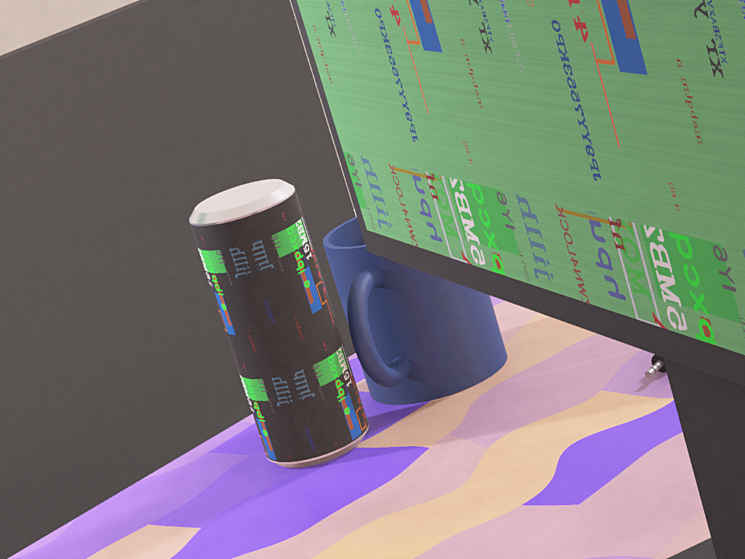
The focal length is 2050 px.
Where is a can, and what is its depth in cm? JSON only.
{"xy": [279, 322], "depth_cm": 97.3}
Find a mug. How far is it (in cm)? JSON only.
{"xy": [412, 324], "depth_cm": 102.5}
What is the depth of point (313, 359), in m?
0.981
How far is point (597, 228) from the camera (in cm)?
64.0
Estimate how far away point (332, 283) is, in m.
1.559
